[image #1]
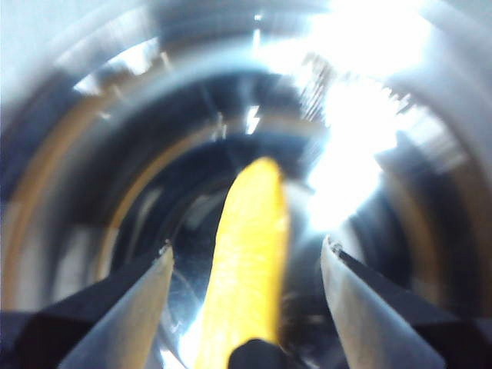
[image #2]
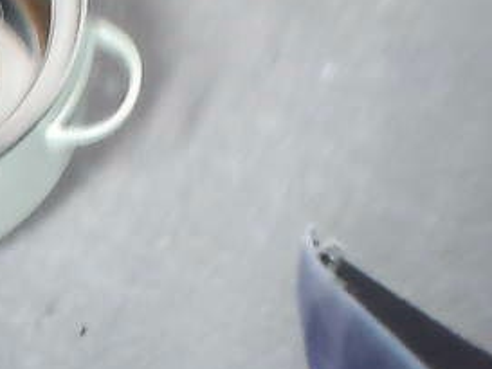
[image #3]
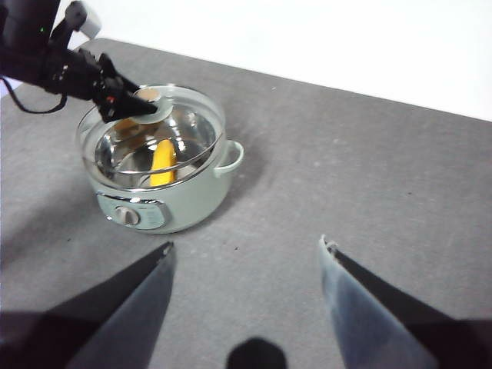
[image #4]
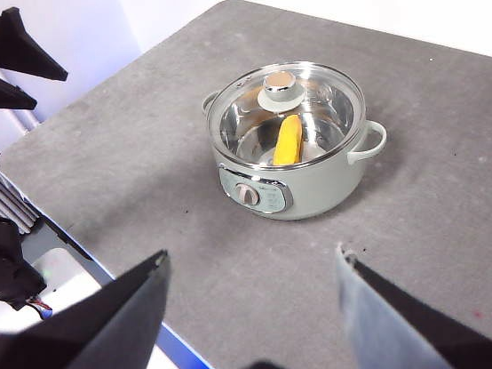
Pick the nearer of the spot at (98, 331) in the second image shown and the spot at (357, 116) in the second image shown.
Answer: The spot at (98, 331) in the second image shown.
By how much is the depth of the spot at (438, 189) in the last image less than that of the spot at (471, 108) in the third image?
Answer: 0.168 metres.
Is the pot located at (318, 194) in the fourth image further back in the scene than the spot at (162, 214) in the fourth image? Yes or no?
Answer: No.
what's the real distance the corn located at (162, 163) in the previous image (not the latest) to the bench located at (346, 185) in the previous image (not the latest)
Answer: 0.350 metres.
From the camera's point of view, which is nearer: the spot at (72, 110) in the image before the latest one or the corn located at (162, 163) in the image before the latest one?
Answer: The corn located at (162, 163) in the image before the latest one.
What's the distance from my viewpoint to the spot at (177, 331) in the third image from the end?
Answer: 0.511 metres.
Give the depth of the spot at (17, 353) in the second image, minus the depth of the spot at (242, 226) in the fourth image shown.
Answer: -0.157 metres.
